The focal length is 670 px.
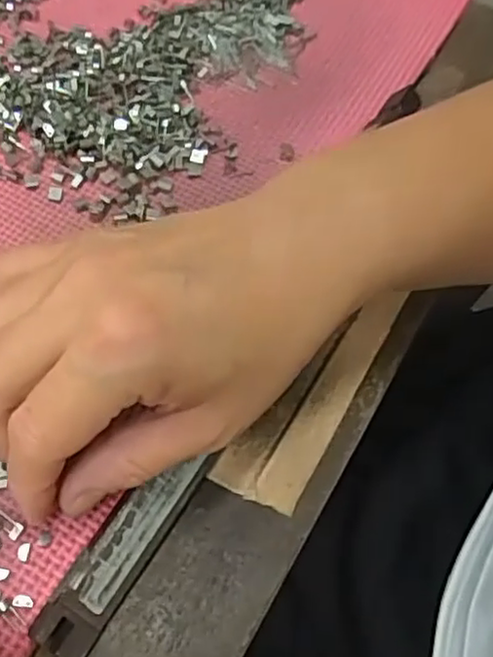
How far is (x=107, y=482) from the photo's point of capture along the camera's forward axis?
0.21 metres

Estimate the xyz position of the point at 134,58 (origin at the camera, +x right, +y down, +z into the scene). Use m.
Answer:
(-0.062, -0.137, 0.367)

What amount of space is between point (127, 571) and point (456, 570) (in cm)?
19.4

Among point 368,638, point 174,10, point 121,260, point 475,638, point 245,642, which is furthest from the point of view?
point 174,10

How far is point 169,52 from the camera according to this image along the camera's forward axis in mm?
375

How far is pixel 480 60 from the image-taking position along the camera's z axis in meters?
0.45

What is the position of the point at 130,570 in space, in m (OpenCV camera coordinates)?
(-0.040, 0.085, 0.220)

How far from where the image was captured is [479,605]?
0.32 m

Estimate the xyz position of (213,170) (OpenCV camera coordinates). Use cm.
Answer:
(-1.9, -7.3, 33.7)

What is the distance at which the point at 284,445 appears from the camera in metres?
0.28

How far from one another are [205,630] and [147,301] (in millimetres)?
125

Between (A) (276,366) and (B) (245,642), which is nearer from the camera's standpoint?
(A) (276,366)

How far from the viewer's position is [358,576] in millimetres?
367

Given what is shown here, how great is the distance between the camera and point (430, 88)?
430 mm

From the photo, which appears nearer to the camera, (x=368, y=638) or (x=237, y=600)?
(x=237, y=600)

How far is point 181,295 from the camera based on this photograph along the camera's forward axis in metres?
0.19

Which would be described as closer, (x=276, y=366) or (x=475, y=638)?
(x=276, y=366)

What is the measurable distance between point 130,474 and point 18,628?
6.5 centimetres

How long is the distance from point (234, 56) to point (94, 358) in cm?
26.1

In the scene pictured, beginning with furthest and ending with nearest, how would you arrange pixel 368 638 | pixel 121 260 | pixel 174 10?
pixel 174 10, pixel 368 638, pixel 121 260

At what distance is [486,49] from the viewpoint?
0.45m

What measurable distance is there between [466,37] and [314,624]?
0.34m

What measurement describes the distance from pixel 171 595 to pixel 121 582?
0.078 feet
